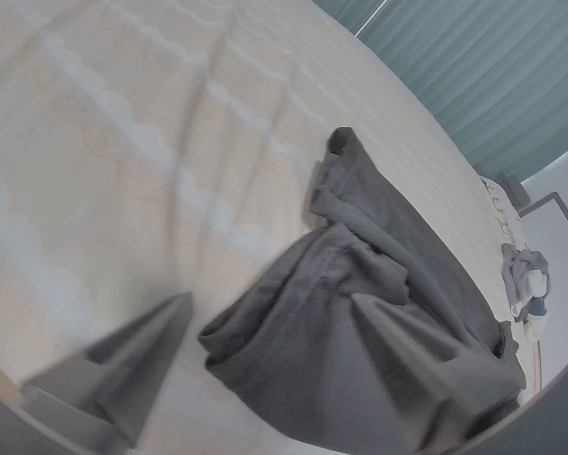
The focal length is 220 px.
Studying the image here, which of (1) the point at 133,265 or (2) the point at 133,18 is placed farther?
(2) the point at 133,18

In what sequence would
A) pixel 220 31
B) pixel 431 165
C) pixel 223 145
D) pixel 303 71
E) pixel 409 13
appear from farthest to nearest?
pixel 409 13 → pixel 431 165 → pixel 303 71 → pixel 220 31 → pixel 223 145

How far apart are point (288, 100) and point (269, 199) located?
4.66 inches

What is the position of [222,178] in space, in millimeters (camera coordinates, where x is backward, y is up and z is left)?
(-117, 27, 34)

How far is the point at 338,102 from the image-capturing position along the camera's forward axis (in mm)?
252

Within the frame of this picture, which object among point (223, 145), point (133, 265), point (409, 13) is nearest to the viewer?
point (133, 265)

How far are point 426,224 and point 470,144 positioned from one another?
178.0 cm

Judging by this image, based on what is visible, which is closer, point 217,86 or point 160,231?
point 160,231

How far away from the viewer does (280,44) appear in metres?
0.24

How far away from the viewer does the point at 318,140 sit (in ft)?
0.62

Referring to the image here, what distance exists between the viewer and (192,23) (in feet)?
0.50

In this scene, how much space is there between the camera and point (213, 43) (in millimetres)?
152

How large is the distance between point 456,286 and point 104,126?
1.148 ft

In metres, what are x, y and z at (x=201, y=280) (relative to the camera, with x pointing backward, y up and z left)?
(-0.094, -0.024, 0.036)

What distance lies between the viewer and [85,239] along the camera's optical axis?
6.9 centimetres

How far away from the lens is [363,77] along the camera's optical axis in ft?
1.31

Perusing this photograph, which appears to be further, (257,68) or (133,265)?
(257,68)

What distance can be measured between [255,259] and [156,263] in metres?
0.05

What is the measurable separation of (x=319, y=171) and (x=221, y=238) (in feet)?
0.32

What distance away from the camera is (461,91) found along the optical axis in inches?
43.66

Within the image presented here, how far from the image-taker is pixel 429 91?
1.20 meters

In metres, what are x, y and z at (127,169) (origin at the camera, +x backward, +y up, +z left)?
(-0.087, 0.025, 0.073)

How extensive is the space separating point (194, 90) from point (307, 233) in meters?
0.12
